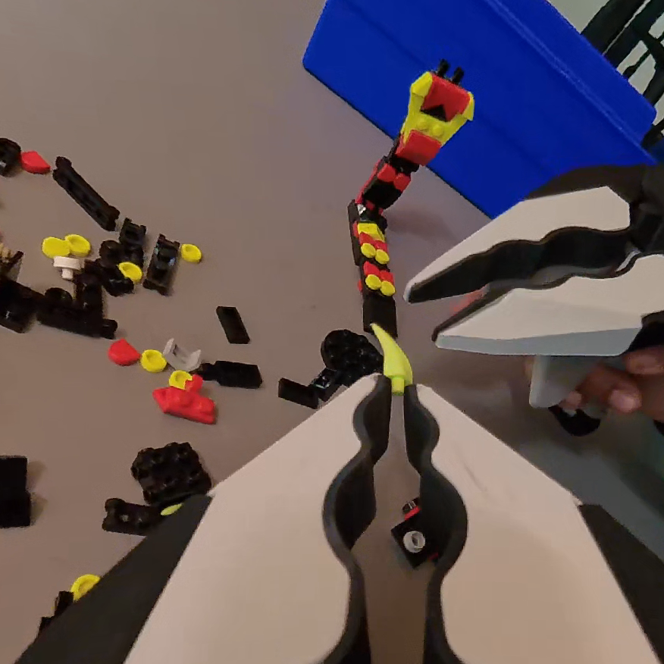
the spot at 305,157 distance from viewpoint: 371 millimeters.
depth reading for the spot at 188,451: 187 millimeters.
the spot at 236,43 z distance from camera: 415 millimeters.
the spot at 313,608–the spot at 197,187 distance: 249 millimeters.
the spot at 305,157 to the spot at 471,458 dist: 296 millimeters.
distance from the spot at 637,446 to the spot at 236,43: 350 millimeters.
